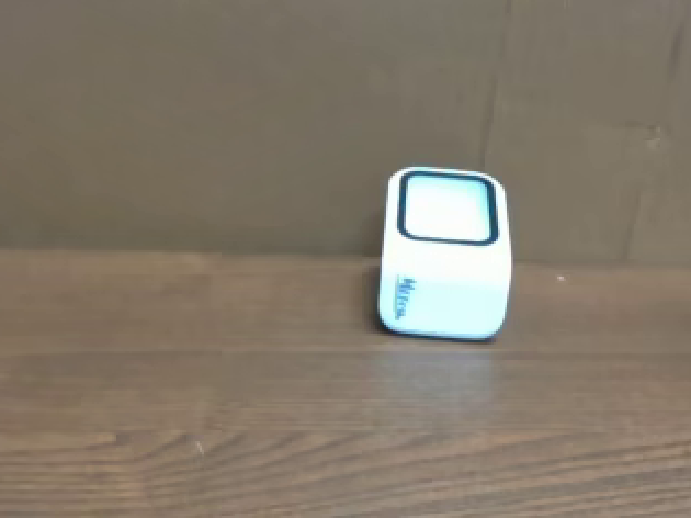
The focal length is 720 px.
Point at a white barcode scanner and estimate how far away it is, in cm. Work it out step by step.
Position in the image: (446, 251)
Edges: (385, 248), (509, 259)
Size in pixels = √((509 - 385)² + (259 - 248)²) = 124 px
Actual size ≈ 8.6 cm
Depth = focal length · actual size / size in pixels = 720 · 8.6 / 124 = 49.9 cm
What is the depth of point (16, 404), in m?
0.411
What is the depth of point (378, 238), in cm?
64.1
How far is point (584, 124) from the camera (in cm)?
59.9
